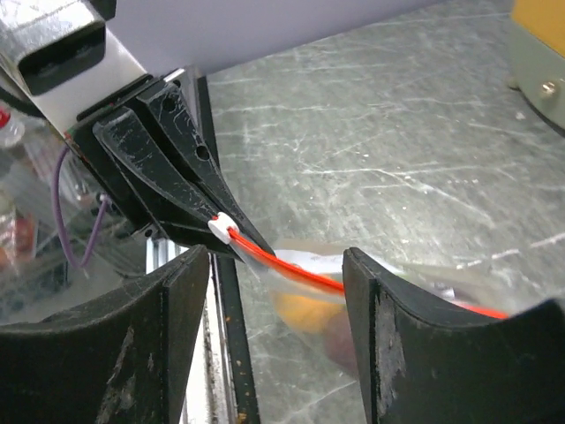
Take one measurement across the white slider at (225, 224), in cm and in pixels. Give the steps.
Real size ≈ 1.2 cm
Edge pixels: (215, 235), (231, 219)
Size in pixels = √((231 − 215)² + (235 − 219)²) = 23 px
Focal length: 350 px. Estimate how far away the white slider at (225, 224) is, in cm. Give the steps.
Depth = focal length × real size / size in pixels = 350 × 1.2 / 23 = 18.3 cm
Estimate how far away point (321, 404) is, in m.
0.338
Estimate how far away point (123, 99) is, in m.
0.190
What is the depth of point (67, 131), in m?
0.181
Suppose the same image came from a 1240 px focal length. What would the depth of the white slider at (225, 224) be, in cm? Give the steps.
Depth = focal length × real size / size in pixels = 1240 × 1.2 / 23 = 64.7 cm
